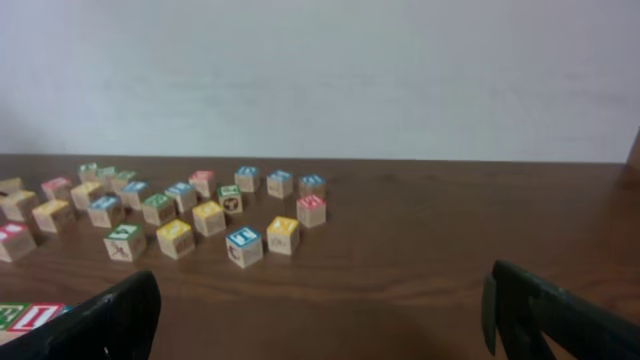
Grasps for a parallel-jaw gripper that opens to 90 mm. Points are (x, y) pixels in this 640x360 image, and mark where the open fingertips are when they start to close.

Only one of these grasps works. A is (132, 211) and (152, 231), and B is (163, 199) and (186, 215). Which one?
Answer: B

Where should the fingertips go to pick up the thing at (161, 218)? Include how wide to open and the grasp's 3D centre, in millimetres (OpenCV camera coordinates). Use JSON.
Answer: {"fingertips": [[139, 214], [175, 220]], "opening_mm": 58, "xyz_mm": [-218, 54, 441]}

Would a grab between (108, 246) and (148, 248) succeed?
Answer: Yes

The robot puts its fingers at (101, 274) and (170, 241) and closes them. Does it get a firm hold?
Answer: No

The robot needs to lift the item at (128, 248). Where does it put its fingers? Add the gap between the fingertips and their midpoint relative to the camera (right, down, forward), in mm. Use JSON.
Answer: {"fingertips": [[92, 263], [158, 231]], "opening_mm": 77, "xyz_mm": [-227, 82, 386]}

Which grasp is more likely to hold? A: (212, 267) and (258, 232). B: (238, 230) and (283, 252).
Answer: A

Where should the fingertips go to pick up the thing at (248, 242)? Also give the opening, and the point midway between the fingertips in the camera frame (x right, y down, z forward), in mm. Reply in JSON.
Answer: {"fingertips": [[222, 242], [271, 264]], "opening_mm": 76, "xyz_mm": [-82, 86, 377]}

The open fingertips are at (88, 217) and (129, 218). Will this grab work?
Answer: Yes

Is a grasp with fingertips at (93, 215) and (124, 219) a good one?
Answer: Yes

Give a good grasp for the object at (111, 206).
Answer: [[81, 221], [134, 209]]

